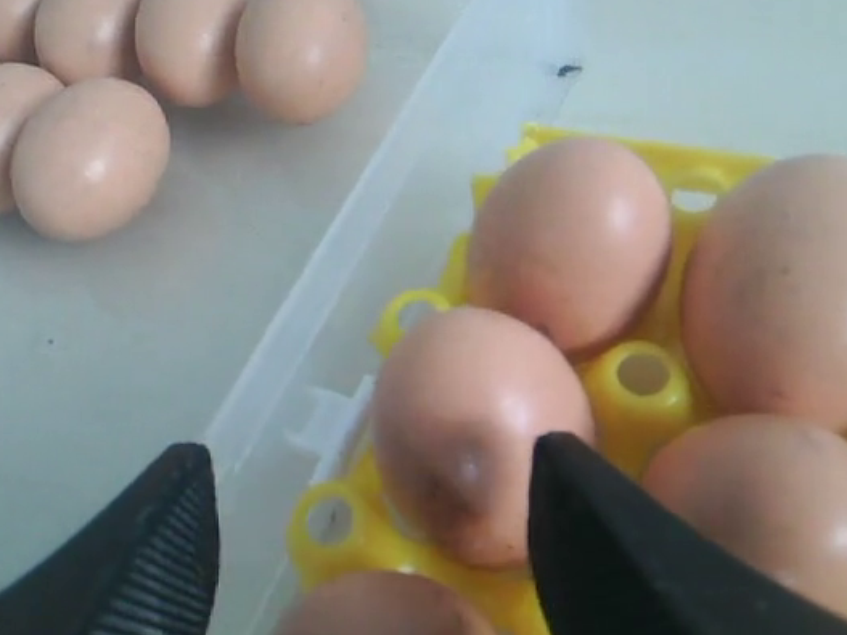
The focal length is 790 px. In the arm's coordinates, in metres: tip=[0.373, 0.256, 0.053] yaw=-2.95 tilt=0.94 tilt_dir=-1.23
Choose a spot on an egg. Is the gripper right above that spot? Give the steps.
Egg: pixel (474, 428)
Spot straight below the gripper: (402, 554)
Offset right in the image ~ 0.016 m
Offset up in the image ~ 0.015 m
Image right, in the arm's axes = (cos(yaw), sin(yaw)) = (cos(-2.95), sin(-2.95)) = (-0.982, -0.190)
Image up, in the arm's axes = (-sin(yaw), cos(yaw)) = (0.190, -0.982)
Move = offset right * image right + offset up * image up = 0.016 * (-0.982, -0.190) + 0.015 * (0.190, -0.982) = (-0.013, -0.018) m
New position = tip + move = (0.373, 0.256) + (-0.013, -0.018) = (0.360, 0.238) m
Length of the move = sqrt((-0.013)**2 + (-0.018)**2) = 0.022 m
Lined up (within 0.02 m)? 0.022 >= 0.02, so no
